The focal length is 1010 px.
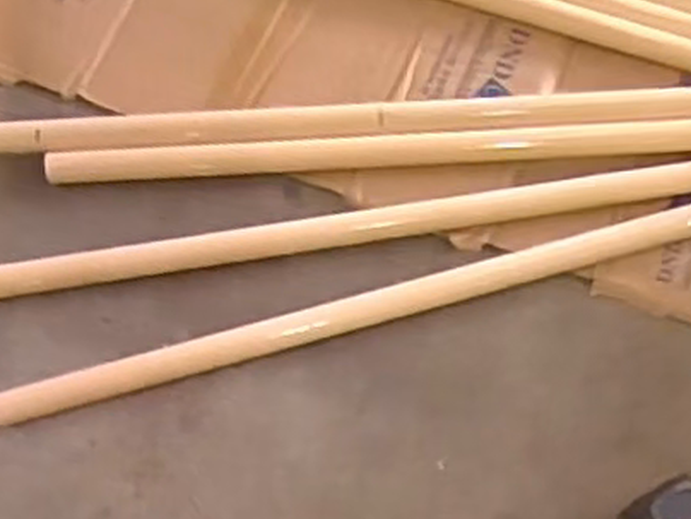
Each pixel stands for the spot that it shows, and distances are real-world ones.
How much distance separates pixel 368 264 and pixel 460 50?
232 millimetres

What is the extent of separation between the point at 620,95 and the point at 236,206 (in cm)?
35.2

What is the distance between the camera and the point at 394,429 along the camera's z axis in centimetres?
82.0

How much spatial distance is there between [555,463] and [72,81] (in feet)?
1.813

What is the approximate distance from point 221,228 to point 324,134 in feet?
0.403

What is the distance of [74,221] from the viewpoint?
89.6 cm

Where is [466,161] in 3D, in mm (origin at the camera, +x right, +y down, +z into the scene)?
(107, -85, 895)

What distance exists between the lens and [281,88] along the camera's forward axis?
0.953 meters

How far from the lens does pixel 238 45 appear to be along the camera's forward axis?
975 millimetres

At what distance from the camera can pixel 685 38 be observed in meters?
0.929

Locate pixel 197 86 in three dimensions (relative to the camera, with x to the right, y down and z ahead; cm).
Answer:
(-13.5, -15.8, 95.7)

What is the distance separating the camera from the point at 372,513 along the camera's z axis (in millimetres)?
786

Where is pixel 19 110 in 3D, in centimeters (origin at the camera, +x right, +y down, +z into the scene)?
(-29.0, -13.1, 93.2)

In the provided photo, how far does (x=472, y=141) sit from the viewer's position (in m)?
0.896

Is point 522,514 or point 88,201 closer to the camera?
point 522,514

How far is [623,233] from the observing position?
34.11 inches

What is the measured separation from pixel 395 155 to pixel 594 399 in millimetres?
273

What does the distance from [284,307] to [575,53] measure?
362 millimetres

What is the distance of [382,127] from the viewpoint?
2.934 feet
